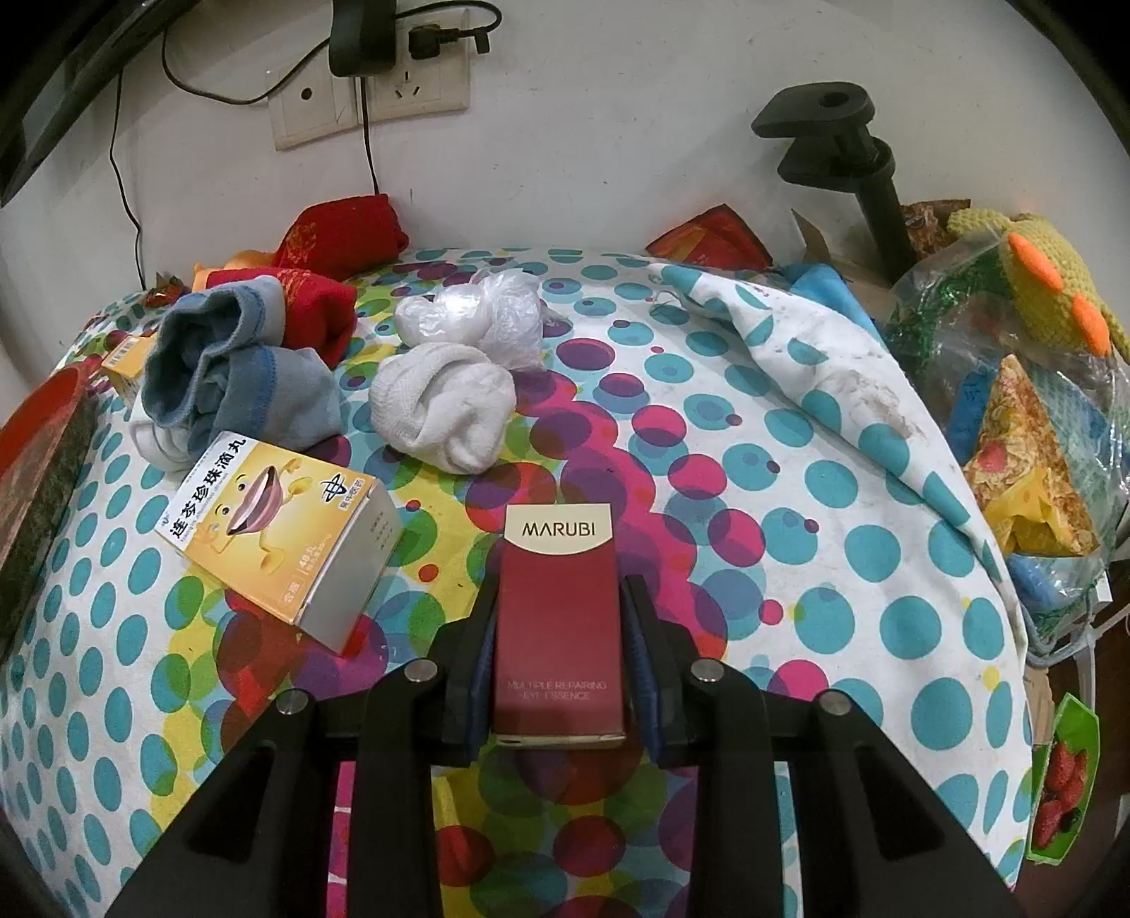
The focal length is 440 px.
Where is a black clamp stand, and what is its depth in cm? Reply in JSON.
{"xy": [833, 154], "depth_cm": 17.9}
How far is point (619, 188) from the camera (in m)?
0.260
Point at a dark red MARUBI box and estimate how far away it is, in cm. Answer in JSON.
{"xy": [558, 664], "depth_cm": 8.3}
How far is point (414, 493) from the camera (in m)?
0.156
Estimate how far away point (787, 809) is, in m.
0.077
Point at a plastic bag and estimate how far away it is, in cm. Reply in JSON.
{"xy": [492, 313], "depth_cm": 17.8}
